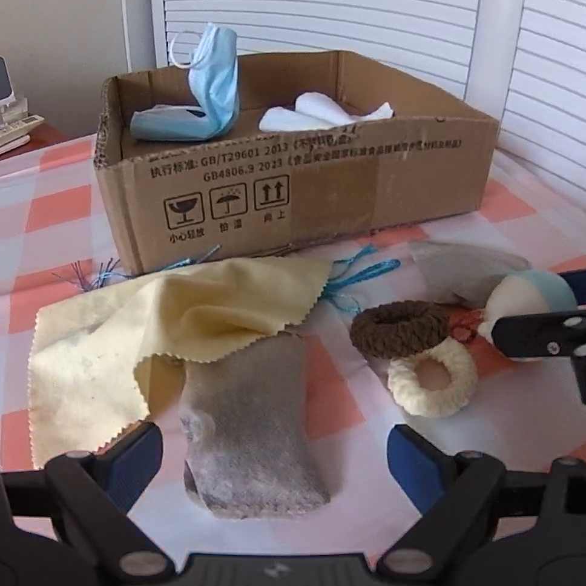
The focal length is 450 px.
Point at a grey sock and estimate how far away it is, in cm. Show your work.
Position in the image: (251, 426)
Endpoints: (233, 353), (262, 517)
Size in the image = √((262 − 233)² + (517 − 353)²) = 167 px
Physical size ≈ 6.8 cm
Depth = focal length × physical size ÷ size in the image = 450 × 6.8 ÷ 167 = 18.3 cm
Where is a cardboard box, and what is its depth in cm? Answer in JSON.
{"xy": [330, 202], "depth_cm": 25.8}
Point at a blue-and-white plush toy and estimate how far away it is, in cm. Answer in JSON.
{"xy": [523, 296], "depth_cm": 18.2}
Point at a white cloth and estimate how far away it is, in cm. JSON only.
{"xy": [324, 111], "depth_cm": 37.5}
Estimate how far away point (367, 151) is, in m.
0.240
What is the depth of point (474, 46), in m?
0.396
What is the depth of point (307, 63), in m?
0.422
